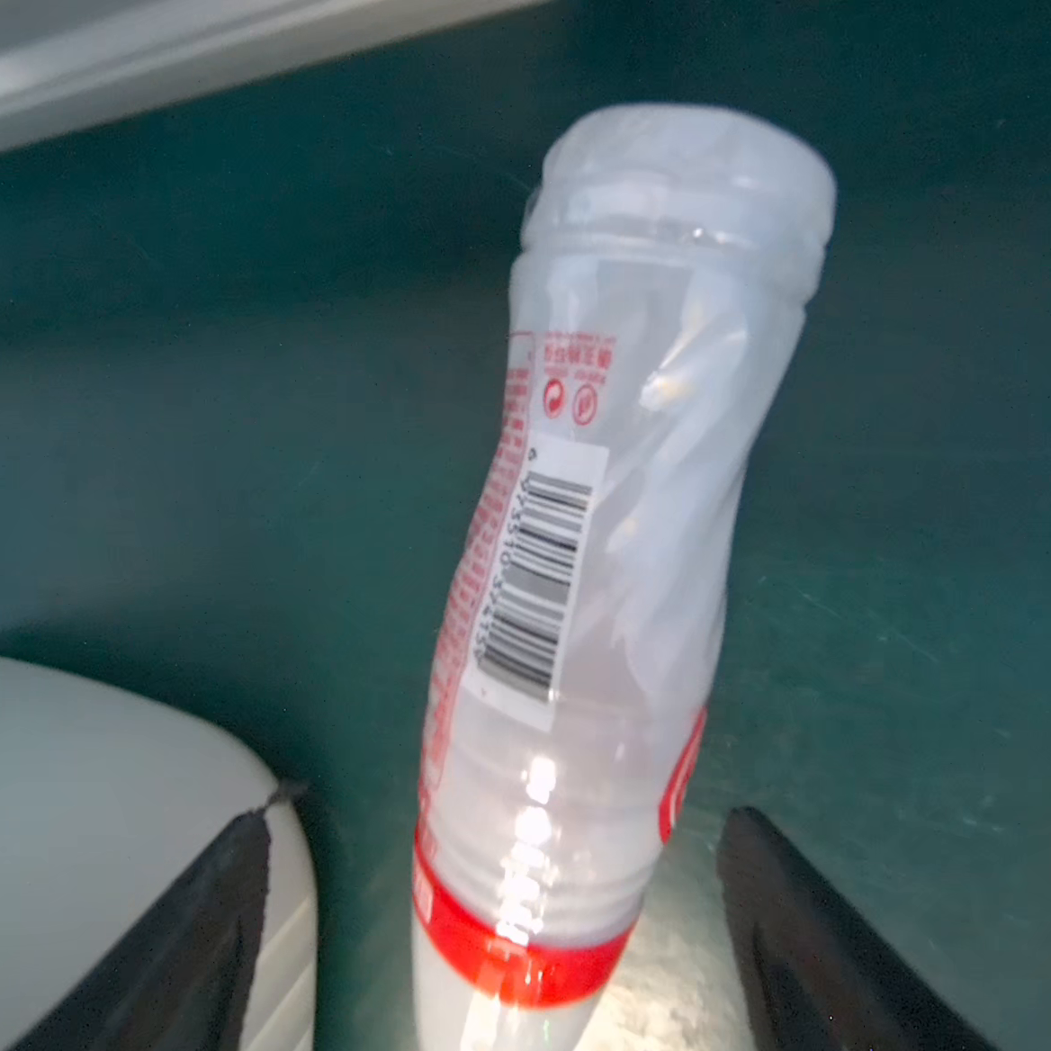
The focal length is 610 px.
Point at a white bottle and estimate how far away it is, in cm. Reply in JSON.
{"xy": [681, 219], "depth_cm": 9.1}
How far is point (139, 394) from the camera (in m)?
0.197
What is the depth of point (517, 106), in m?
0.160
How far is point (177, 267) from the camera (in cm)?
19.3
